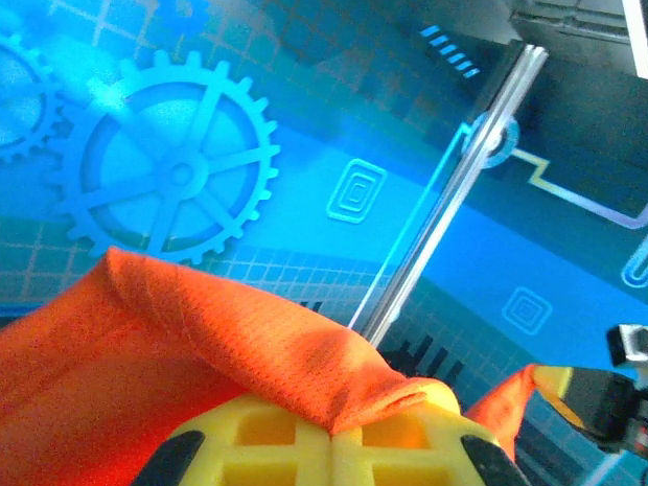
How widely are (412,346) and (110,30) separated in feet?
2.735

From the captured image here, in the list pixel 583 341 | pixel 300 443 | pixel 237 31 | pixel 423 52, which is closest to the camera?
pixel 300 443

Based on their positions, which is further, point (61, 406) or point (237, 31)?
point (237, 31)

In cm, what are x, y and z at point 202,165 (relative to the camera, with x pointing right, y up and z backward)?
(-15.5, 9.8, -51.7)

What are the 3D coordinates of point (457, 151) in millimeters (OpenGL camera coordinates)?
(282, 194, -857)

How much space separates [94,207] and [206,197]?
0.135 m

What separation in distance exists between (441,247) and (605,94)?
1.384ft

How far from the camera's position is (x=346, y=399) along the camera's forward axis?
0.236 feet

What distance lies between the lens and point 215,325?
84 millimetres

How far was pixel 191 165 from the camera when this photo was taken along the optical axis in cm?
50.7

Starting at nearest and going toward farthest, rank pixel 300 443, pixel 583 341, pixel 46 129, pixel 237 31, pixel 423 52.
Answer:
1. pixel 300 443
2. pixel 46 129
3. pixel 237 31
4. pixel 423 52
5. pixel 583 341

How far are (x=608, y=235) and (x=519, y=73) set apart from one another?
1.195 ft

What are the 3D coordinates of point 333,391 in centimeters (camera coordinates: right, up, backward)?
(0.2, -2.8, -7.6)

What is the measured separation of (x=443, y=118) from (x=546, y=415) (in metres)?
0.591

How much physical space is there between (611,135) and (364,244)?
1.608 ft

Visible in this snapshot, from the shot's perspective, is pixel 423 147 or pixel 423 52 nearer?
pixel 423 52

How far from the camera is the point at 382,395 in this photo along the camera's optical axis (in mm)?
70

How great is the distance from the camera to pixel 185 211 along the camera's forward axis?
53.6cm

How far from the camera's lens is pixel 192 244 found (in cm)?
56.9

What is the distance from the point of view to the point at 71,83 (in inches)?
15.11

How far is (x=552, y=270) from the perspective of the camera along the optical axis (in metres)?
0.769

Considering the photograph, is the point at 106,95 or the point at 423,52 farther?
the point at 423,52

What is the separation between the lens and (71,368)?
0.343 ft
